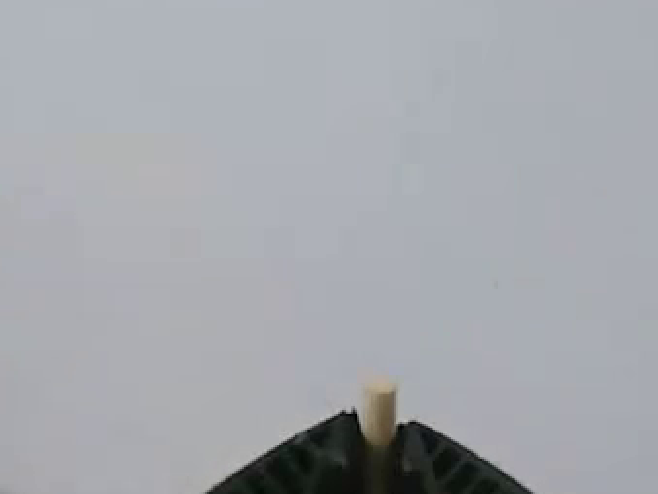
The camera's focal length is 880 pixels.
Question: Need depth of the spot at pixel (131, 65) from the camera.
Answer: The depth is 52.7 cm.

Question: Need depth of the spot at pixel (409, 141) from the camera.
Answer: The depth is 46.0 cm.

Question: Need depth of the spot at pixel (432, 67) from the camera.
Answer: The depth is 43.8 cm.

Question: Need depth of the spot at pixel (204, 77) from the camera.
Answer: The depth is 50.7 cm.

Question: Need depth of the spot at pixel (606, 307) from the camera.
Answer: The depth is 44.1 cm.

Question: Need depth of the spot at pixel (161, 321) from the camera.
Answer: The depth is 59.9 cm.

